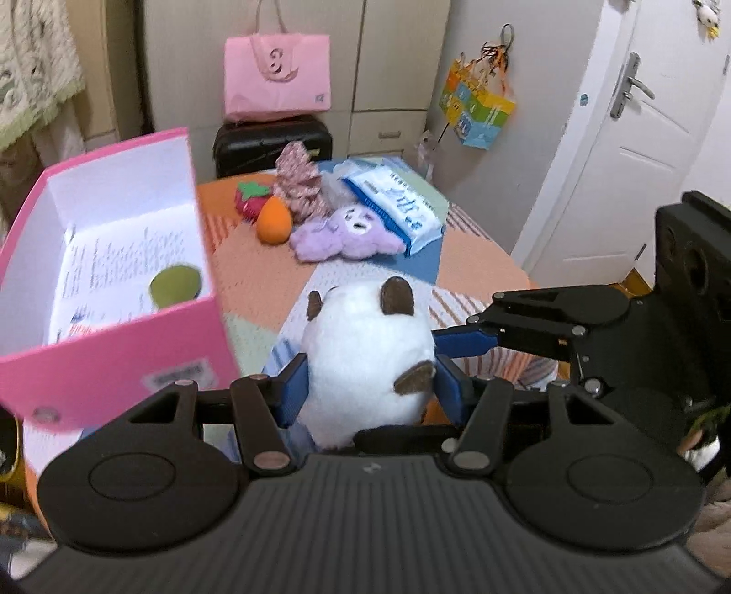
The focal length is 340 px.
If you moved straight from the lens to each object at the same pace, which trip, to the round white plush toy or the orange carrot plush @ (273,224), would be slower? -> The orange carrot plush
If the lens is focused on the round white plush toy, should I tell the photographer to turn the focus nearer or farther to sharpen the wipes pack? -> Farther
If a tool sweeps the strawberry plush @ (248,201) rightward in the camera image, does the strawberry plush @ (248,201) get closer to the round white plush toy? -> Yes
